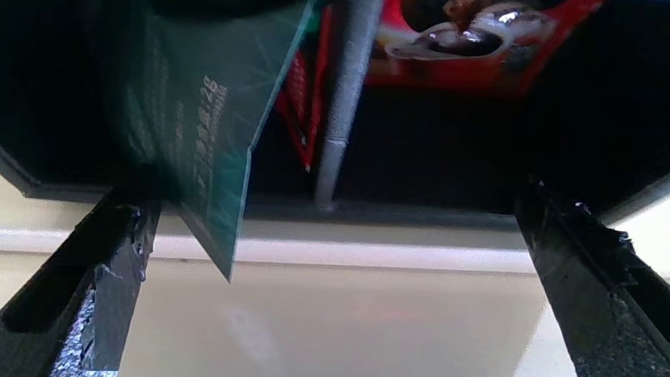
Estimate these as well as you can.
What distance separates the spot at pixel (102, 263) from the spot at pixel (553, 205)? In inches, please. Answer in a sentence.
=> The real-world distance between the spot at pixel (102, 263) and the spot at pixel (553, 205) is approximately 4.0 in.
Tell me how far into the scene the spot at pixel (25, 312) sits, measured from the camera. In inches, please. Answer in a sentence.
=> The spot at pixel (25, 312) is at a depth of 2.9 in.
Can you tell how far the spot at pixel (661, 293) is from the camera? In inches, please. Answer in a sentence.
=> The distance from the camera to the spot at pixel (661, 293) is 3.3 in.
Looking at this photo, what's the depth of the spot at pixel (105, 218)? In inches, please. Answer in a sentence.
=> Relative to the camera, the spot at pixel (105, 218) sits at a depth of 4.0 in.
